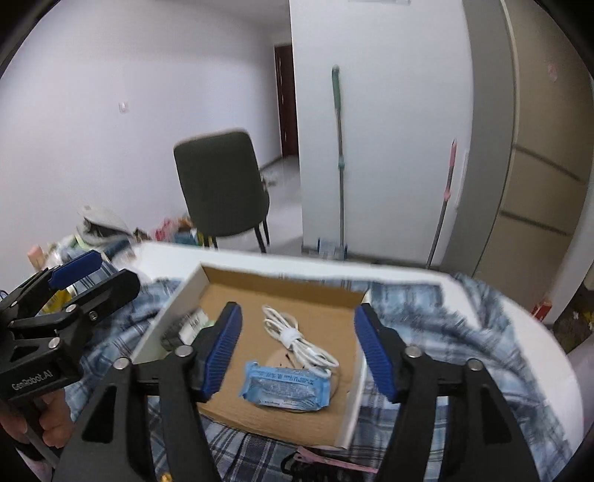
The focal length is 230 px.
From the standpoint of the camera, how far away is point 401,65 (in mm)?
762

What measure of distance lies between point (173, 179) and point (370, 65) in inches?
72.76

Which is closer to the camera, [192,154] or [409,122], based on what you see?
[192,154]

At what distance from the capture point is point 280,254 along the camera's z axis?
171.8cm

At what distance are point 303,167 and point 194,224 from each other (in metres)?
0.697

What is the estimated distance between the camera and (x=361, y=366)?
0.639 feet

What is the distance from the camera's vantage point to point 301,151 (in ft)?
4.015

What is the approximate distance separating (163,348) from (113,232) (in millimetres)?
378

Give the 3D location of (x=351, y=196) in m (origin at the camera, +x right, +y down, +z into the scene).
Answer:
(0.326, -0.298, 1.281)

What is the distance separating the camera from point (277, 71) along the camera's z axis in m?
3.087

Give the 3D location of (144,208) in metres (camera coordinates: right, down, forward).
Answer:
(-1.266, -0.332, 1.594)

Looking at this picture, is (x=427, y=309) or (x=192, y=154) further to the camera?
(x=192, y=154)

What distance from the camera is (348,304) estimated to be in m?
0.282

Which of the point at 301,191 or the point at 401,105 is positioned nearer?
the point at 401,105

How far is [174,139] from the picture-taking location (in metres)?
1.715

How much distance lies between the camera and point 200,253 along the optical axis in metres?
0.432

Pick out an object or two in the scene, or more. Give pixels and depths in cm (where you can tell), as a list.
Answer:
- plaid cloth (426,323): 25.1 cm
- white table (519,326)
- mop (339,148): 112.8 cm
- dark chair (222,185): 97.2 cm
- cable (297,341)
- blue tissue pack (286,385): 17.2 cm

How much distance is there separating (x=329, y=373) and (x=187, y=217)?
2.162 metres
